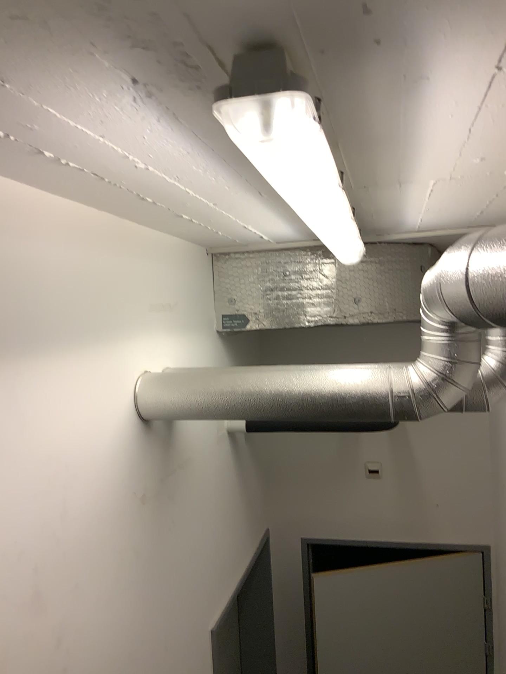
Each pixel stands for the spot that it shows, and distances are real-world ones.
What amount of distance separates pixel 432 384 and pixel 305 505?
194 centimetres

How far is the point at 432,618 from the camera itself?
9.55 feet

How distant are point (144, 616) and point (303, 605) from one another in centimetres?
186

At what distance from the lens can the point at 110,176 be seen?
1135 millimetres

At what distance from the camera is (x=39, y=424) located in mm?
1180

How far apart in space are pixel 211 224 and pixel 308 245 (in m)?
0.52

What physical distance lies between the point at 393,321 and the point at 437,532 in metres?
1.16

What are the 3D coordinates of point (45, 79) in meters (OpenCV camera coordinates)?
(-0.25, -0.30, 0.67)

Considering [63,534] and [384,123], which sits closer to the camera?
[384,123]

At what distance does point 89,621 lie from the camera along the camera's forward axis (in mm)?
1326

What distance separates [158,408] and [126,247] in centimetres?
47

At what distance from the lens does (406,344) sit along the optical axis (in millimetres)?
3057

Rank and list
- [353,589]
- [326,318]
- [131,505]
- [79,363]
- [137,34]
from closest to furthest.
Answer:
[137,34], [79,363], [131,505], [326,318], [353,589]

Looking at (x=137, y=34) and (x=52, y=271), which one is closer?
(x=137, y=34)

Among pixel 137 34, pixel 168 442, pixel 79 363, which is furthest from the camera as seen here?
pixel 168 442

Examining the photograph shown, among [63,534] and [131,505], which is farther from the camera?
[131,505]

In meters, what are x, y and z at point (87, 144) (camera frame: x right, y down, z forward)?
(-0.27, -0.30, 0.91)

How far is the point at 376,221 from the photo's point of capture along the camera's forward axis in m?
1.87

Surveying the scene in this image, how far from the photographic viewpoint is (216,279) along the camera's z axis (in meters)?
2.39

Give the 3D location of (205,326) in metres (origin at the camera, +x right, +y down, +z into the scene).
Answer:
(-0.19, -0.01, 2.28)

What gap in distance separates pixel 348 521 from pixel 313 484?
0.90 ft

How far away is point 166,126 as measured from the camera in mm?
857

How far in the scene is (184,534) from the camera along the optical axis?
1.96 m
